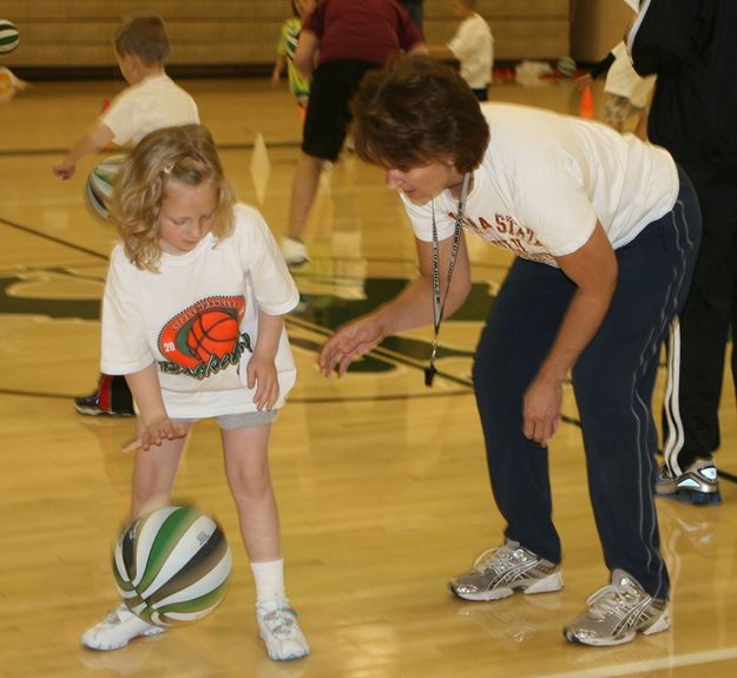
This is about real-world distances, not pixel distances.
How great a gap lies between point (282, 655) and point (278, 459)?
1.51m

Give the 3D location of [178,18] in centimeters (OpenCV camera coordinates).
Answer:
(-265, -448, 1927)

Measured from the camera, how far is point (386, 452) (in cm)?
477

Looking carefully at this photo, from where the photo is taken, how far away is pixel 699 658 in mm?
3207

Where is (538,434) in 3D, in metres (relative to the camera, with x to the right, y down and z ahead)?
(0.38, 0.21, 3.09)

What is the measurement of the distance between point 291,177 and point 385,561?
296 inches

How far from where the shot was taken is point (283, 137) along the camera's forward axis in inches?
539

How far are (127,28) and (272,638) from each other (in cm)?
283

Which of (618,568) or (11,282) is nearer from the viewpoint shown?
(618,568)

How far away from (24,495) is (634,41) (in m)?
2.32

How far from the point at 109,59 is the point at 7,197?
31.3ft

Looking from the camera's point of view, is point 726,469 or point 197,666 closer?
point 197,666

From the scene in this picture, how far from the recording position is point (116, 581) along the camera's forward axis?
3301mm

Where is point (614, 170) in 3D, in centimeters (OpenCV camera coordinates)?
(57, -39, 318)

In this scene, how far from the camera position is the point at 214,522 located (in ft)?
10.6

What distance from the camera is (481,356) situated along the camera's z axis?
344 cm

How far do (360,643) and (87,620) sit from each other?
0.68m

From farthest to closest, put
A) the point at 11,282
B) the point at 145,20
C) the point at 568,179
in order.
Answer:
the point at 11,282 → the point at 145,20 → the point at 568,179

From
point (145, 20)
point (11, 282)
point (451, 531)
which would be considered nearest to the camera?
point (451, 531)

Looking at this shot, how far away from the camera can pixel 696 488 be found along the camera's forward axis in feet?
14.2

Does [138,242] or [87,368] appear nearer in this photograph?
[138,242]

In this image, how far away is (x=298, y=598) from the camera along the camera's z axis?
11.7 feet

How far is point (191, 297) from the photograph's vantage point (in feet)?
10.3
